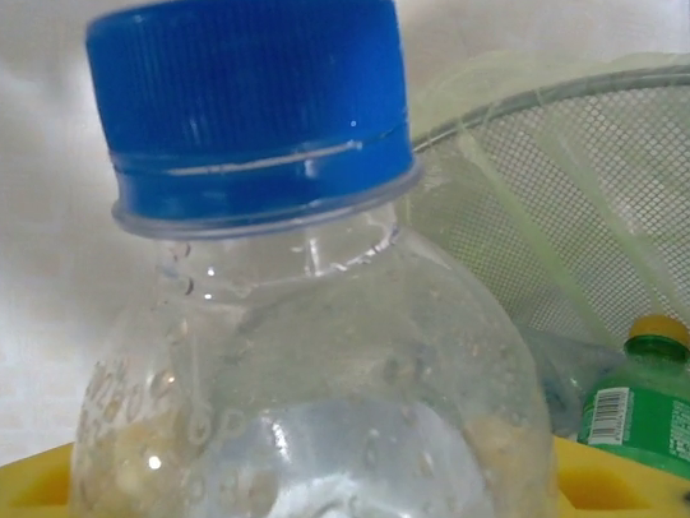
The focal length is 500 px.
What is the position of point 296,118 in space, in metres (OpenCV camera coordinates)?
(-0.007, -0.021, 0.076)

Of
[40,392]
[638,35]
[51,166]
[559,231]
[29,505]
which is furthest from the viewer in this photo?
[40,392]

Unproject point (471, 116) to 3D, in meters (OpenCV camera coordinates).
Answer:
(0.059, -0.067, 0.236)

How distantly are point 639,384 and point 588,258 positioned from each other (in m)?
0.069

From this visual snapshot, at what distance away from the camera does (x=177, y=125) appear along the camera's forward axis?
75 mm

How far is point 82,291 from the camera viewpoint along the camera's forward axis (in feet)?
1.185

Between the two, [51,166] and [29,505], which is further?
[51,166]

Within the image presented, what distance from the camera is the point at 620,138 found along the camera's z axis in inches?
8.75

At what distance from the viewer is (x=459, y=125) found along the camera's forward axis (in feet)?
0.781

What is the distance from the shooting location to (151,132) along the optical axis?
7.7 centimetres

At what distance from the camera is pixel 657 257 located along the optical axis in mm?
261

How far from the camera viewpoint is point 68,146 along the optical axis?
0.291m

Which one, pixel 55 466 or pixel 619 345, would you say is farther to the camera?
pixel 619 345

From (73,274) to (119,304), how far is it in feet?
0.137

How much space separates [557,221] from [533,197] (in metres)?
0.022

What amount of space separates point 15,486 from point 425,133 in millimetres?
216

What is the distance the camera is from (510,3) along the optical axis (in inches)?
11.92
